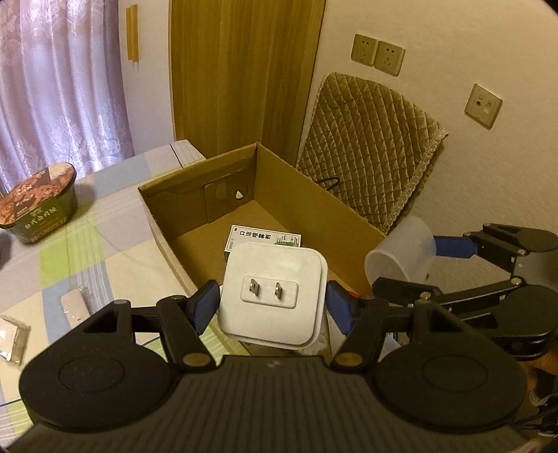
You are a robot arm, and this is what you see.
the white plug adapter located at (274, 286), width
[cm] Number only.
5.0
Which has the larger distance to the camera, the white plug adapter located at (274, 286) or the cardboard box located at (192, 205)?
cardboard box
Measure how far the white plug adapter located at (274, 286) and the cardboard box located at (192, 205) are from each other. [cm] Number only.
31.8
